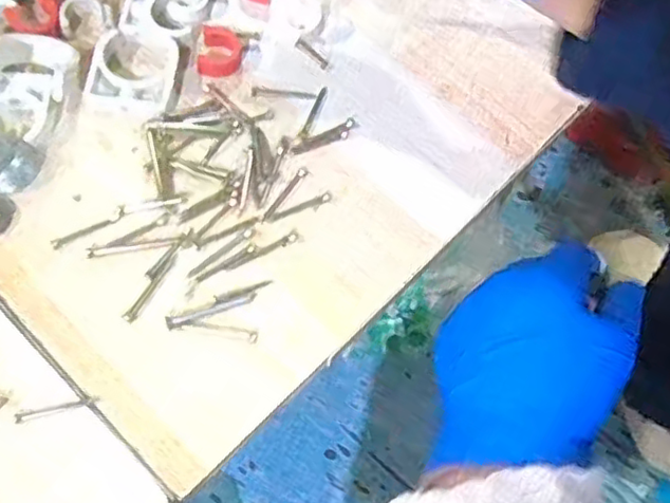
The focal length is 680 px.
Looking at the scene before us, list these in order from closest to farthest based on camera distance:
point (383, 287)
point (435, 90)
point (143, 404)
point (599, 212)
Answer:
point (143, 404)
point (383, 287)
point (435, 90)
point (599, 212)

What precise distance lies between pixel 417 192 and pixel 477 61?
0.271ft

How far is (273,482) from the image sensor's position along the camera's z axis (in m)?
0.703

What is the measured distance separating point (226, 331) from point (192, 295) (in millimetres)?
21

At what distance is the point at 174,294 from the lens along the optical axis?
0.947 feet

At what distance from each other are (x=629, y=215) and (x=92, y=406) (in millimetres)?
703

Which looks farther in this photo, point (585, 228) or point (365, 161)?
point (585, 228)

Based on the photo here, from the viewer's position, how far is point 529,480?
230 mm

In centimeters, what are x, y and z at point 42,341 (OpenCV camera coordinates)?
(-12.0, 3.7, 28.0)

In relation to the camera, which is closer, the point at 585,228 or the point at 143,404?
the point at 143,404

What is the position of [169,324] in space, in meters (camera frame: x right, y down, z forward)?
(-0.069, 0.031, 0.284)

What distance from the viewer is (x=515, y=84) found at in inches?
13.51

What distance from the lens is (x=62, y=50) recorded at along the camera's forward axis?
325 millimetres

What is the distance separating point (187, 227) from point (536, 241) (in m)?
0.586

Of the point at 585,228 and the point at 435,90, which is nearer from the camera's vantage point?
the point at 435,90

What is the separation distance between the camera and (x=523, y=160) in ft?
1.069

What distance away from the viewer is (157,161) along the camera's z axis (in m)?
0.313

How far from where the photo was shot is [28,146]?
0.307 m

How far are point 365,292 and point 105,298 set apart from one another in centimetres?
11.0

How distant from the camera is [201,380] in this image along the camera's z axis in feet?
0.912

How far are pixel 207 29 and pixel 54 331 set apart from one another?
16.2 cm

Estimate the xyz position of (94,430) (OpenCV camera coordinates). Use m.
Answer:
(-0.095, 0.070, 0.269)

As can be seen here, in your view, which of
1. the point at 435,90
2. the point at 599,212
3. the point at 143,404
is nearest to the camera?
the point at 143,404
